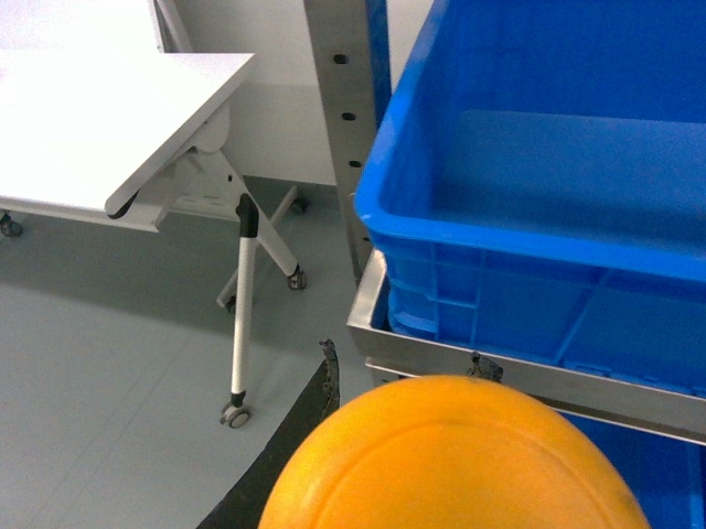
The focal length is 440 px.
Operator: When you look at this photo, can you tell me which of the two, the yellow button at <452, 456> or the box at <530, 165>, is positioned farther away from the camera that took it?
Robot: The box is further away.
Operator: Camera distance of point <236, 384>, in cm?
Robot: Around 112.7 centimetres.
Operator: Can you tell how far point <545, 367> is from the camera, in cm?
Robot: Maybe 34.3 centimetres.
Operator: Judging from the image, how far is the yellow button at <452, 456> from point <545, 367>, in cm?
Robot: Straight line: 30.7 centimetres.
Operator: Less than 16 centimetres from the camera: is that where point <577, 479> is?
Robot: Yep
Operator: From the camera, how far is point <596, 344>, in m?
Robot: Approximately 0.311 metres.
